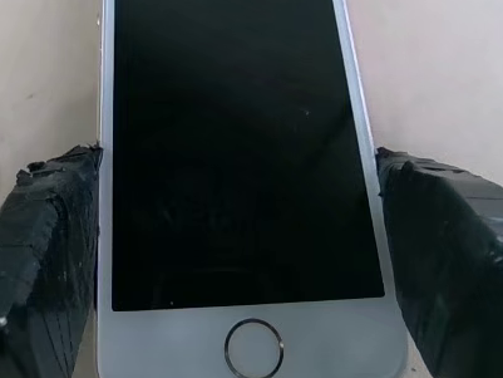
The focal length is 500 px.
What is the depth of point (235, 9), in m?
0.110
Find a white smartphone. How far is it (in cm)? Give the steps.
Location: (237, 145)
Opposite edges: (101, 147), (371, 135)
Size in pixels = √((371 - 101)² + (147 - 135)²) = 270 px
Real size ≈ 5.3 cm
Distance from the camera = focal length · real size / size in pixels = 500 · 5.3 / 270 = 9.8 cm
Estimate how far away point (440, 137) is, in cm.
10.9
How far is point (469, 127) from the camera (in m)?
0.109
